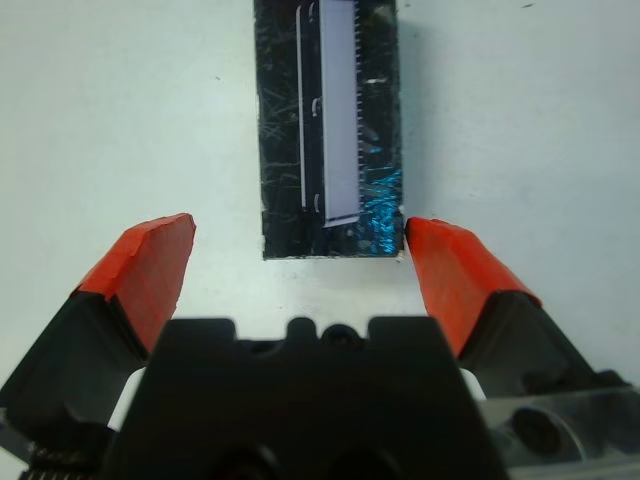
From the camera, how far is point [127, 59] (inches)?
7.8 in
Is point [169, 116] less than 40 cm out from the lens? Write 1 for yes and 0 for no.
1
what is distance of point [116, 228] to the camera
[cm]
21.0 cm
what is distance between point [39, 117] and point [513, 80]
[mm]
312 mm
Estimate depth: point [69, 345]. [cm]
6.5 cm
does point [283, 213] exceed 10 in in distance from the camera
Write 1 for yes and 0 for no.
0
